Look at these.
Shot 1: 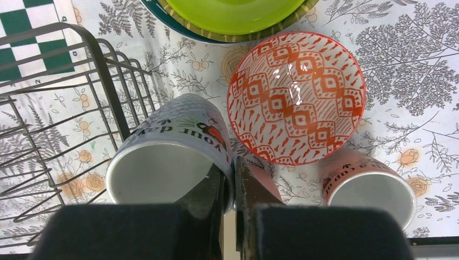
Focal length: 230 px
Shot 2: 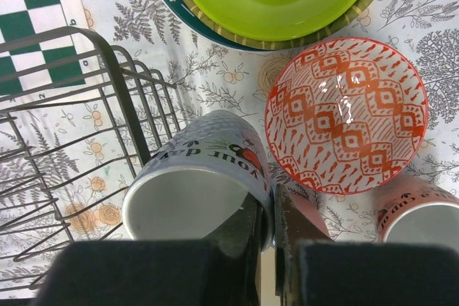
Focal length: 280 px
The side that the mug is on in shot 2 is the right.
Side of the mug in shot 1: right.
